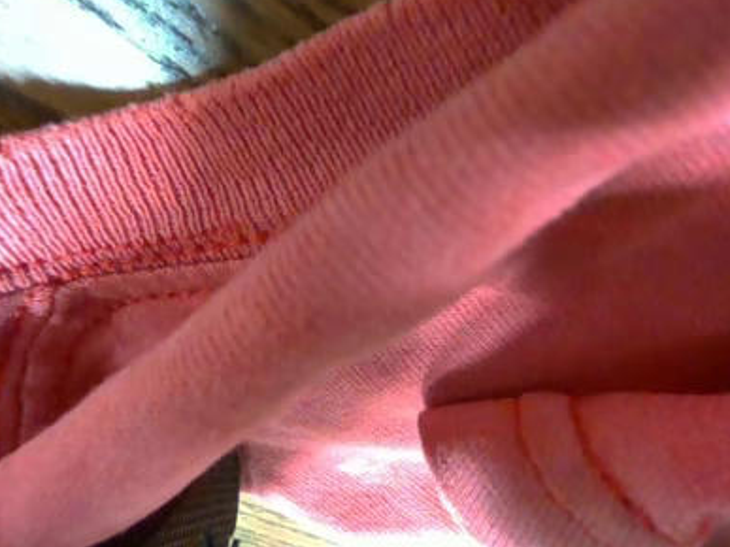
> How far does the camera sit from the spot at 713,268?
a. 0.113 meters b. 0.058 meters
b
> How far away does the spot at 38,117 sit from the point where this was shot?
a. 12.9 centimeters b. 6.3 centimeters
b
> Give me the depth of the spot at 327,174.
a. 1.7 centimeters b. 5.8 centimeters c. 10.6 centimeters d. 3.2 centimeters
b
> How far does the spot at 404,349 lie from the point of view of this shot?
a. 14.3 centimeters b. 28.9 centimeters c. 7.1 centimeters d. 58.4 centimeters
c
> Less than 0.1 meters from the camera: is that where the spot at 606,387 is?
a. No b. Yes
b
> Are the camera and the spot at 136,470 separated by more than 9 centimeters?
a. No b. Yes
a
